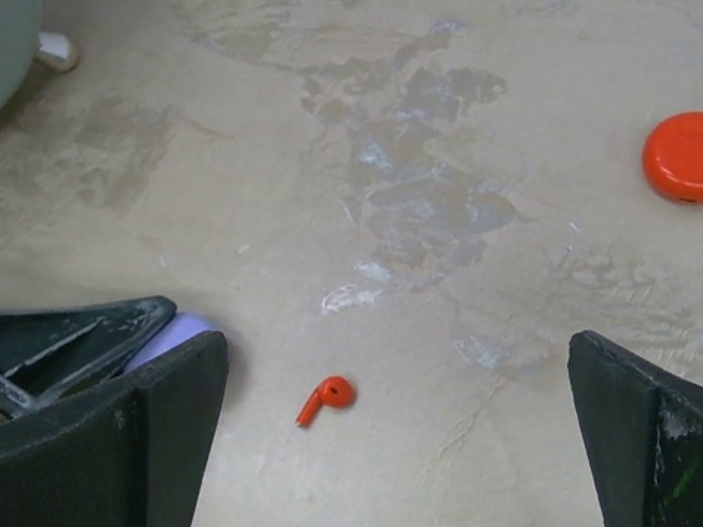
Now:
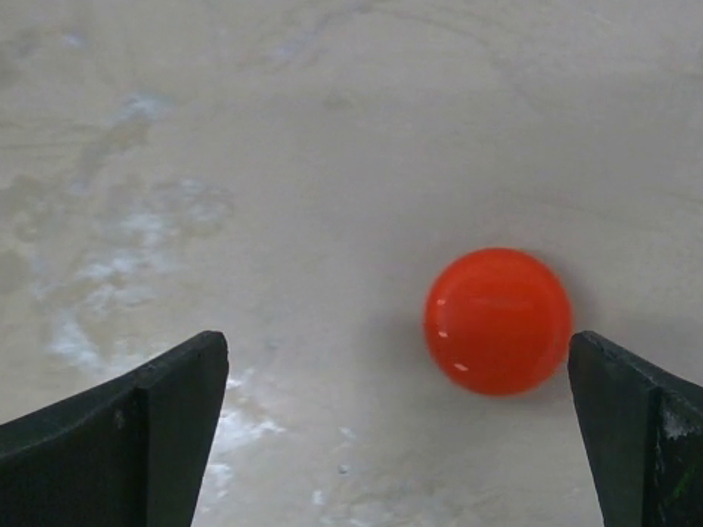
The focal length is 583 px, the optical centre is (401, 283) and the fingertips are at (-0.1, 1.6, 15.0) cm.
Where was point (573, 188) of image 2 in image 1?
out of view
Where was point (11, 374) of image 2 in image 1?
[324, 171]
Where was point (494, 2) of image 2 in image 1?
out of view
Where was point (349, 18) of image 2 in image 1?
out of view
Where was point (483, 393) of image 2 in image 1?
[678, 202]
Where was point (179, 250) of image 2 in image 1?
[462, 108]
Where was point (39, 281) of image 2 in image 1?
[356, 118]
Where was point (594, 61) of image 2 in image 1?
out of view
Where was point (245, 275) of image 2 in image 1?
[509, 127]
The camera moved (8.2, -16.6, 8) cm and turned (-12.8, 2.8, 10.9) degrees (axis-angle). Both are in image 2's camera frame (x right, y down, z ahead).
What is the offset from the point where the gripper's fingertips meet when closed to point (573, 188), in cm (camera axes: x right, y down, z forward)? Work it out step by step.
Same point in image 1: out of view, so can't triangulate
Estimated depth: about 20.6 cm
Right of the camera = (x - centre x) * depth / focal length = (573 - 401) * 20.6 / 583 = 6.1 cm
Down from the camera = (y - centre y) * depth / focal length = (188 - 283) * 20.6 / 583 = -3.4 cm
Offset = (right, down, depth) - fingertips = (6.1, -3.4, 20.6) - (-0.1, 1.6, 15.0) = (6.2, -5.0, 5.6) cm
Between the fingers? no
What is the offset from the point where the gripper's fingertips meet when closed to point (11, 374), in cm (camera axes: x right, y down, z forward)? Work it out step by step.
Same point in image 1: (324, 171)
Lens distortion: small
Without the rotation = (324, 171) rotated by (12.8, -2.8, -10.9) degrees = (254, 48)
Disparity in y = 48 - 374 = -326 px
Pixels from centre = 48 - 283 = -235 px
Depth = (focal length * move down - pixels from centre * move ahead) / disparity = (583 * (-16.6) - (-235) * 8) / (-326) = (-9677.8 - (-1880)) / (-326) = -7797.8 / (-326) = 23.9 cm
Right of the camera: about -16.3 cm
Down from the camera: about 3.8 cm
Offset = (right, down, depth) - fingertips = (-16.3, 3.8, 23.9) - (-0.1, 1.6, 15.0) = (-16.2, 2.2, 8.9) cm
Between the fingers? no
